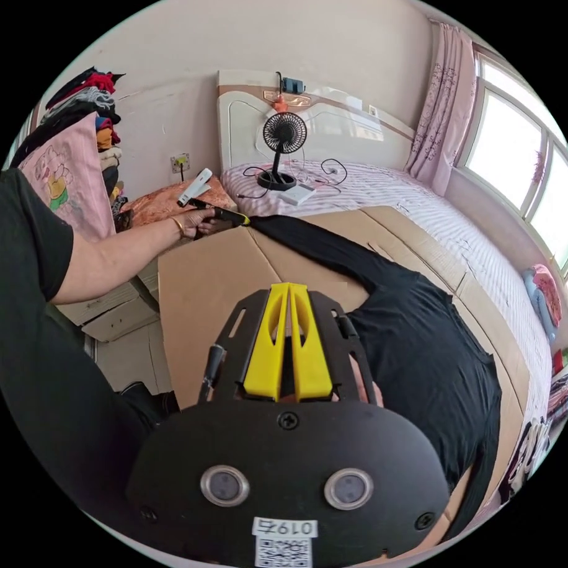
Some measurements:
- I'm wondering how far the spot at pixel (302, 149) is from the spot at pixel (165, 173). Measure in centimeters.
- Approximately 109.6 cm
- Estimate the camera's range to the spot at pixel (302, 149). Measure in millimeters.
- Approximately 1178 mm
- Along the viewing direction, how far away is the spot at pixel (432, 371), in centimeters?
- Approximately 31.4 cm
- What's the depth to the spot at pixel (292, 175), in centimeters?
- Approximately 103.7 cm
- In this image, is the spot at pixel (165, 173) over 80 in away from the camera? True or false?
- False
